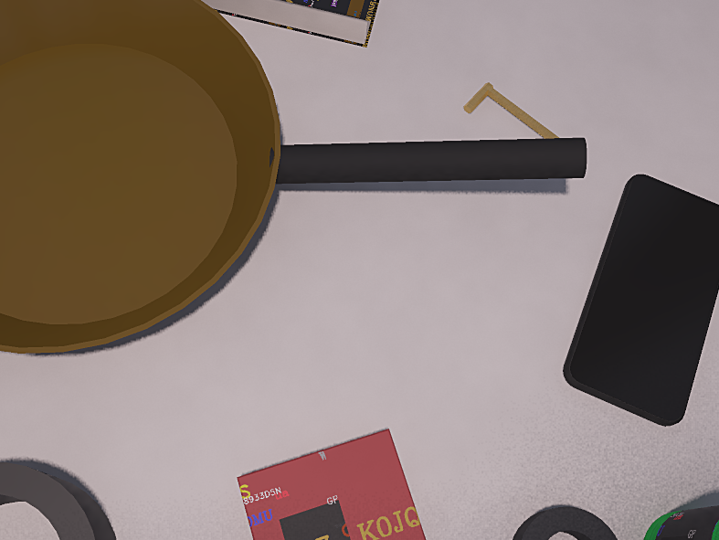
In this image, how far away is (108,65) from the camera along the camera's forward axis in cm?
49.7

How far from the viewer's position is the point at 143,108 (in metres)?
0.488

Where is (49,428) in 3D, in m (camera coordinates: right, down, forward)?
(-0.165, 0.085, 0.421)

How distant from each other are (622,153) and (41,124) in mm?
364

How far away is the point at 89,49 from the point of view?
1.640ft

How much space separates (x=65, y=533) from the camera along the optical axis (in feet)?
1.178

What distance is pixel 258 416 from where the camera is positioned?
0.432 metres

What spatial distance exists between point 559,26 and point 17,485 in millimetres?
434

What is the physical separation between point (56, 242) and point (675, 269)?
1.197ft

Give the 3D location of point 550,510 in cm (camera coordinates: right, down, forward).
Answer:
(9.9, 12.4, 40.7)

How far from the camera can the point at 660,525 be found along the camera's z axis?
16.32 inches

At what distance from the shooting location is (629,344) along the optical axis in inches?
17.86

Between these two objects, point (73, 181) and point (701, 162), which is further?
point (701, 162)

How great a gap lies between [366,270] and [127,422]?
158mm

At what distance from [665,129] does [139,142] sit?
0.337 metres

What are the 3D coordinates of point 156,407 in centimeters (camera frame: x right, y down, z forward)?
(-11.0, 7.5, 42.9)

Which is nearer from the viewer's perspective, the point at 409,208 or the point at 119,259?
the point at 119,259

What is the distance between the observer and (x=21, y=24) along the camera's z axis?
48.4 centimetres

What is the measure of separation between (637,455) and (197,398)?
9.69 inches

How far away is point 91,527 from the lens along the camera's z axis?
0.361 m

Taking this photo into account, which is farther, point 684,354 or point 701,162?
point 701,162
